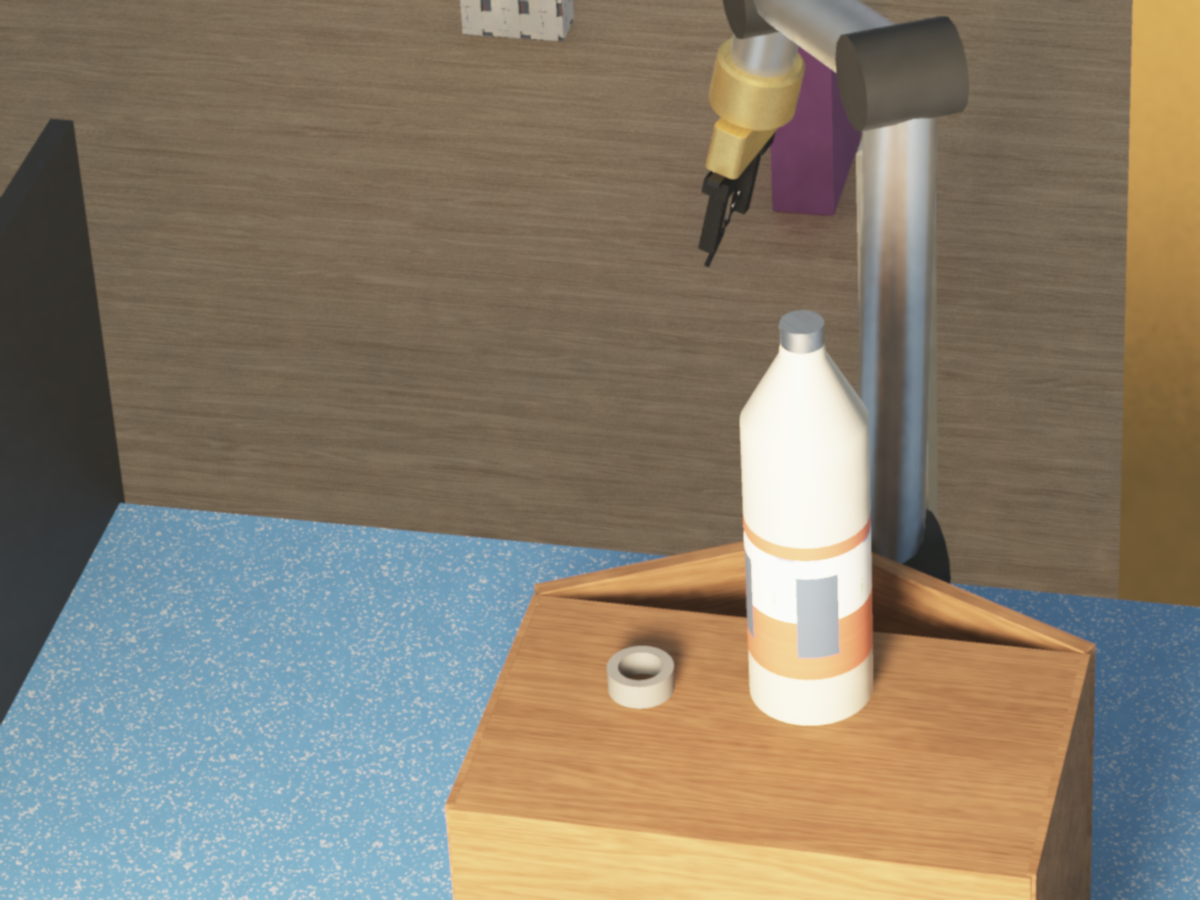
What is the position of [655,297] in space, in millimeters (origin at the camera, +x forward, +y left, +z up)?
(5771, -73, 200)

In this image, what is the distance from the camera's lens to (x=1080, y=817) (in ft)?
10.461

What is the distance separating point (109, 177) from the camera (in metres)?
6.087

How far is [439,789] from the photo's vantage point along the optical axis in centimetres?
349.0

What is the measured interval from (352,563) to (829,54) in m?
0.743

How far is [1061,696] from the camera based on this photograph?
10.195 feet

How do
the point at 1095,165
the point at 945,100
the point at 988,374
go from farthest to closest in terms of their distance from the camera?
the point at 1095,165 → the point at 988,374 → the point at 945,100

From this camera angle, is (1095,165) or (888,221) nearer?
(888,221)

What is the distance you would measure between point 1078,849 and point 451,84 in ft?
10.531

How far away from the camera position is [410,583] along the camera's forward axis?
12.194ft

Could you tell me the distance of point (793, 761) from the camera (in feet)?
10.047

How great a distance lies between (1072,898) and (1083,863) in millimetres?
56

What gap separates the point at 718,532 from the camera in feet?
17.505

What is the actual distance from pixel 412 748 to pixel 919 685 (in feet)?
1.843

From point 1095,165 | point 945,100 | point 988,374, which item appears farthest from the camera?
point 1095,165

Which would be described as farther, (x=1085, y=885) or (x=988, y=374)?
(x=988, y=374)

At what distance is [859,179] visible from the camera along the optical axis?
4.949 metres

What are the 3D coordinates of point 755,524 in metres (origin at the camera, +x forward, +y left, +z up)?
(3.018, -0.107, -0.051)

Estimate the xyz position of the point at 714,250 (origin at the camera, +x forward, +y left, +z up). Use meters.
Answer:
(3.689, -0.096, 0.168)

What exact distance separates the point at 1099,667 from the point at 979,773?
21.91 inches

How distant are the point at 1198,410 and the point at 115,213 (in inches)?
79.05

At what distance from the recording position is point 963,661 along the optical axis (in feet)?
10.321
